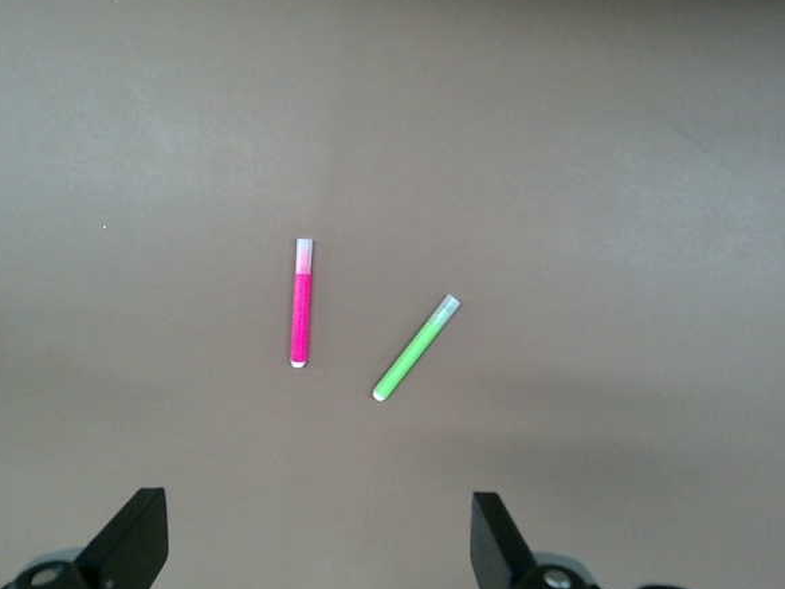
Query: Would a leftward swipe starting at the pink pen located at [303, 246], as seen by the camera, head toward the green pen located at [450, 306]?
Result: No.
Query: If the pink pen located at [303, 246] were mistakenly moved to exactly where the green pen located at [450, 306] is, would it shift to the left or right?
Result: Right.
